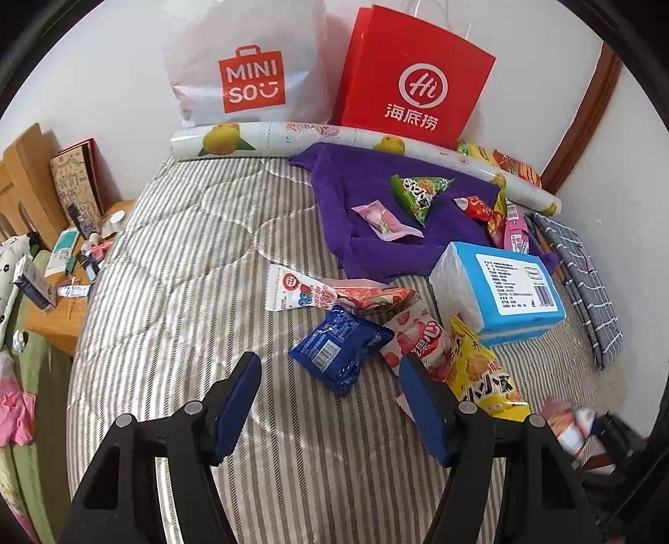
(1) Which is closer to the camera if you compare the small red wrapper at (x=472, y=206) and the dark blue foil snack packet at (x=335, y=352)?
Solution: The dark blue foil snack packet
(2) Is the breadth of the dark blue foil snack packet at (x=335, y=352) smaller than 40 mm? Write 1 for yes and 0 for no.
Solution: 0
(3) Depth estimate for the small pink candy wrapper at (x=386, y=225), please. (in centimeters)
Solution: 24.2 cm
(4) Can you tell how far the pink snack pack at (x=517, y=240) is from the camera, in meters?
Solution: 0.259 m
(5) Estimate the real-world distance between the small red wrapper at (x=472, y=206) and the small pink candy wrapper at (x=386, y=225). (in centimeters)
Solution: 20.2 cm
